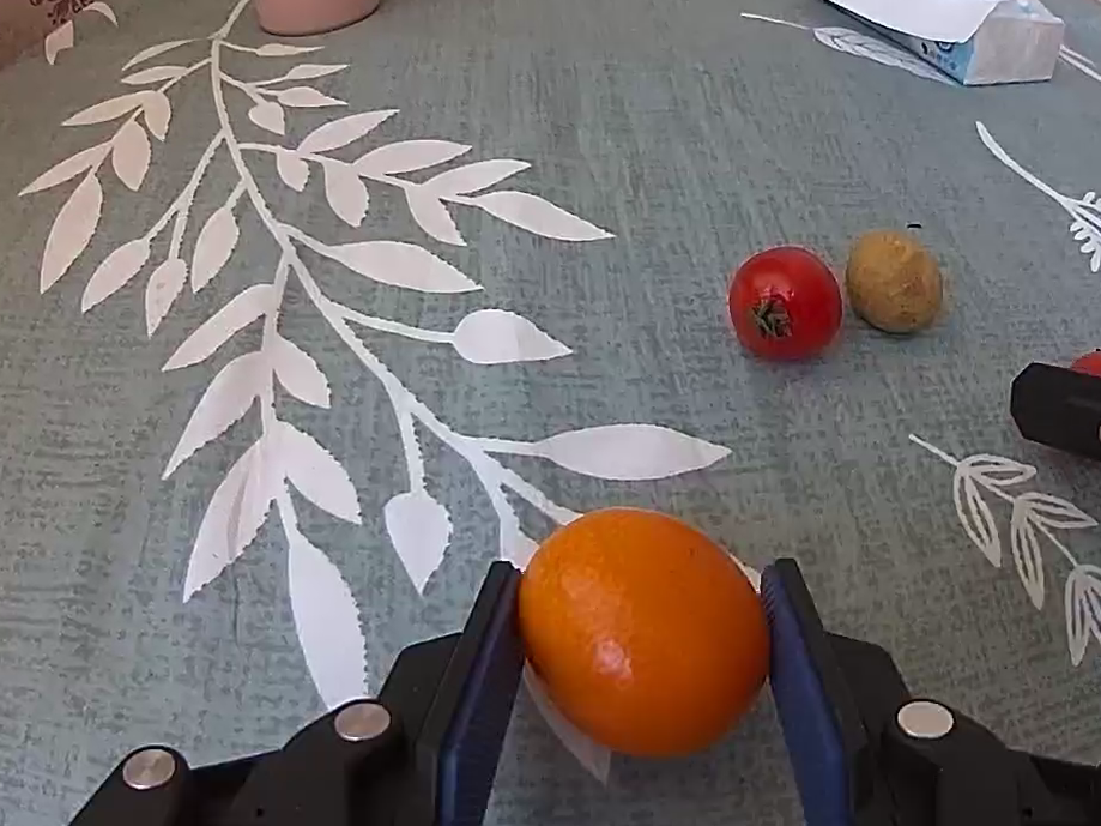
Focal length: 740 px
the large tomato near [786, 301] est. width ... 2.8 centimeters
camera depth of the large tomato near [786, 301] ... 17.3 centimeters
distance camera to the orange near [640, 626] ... 9.9 centimeters
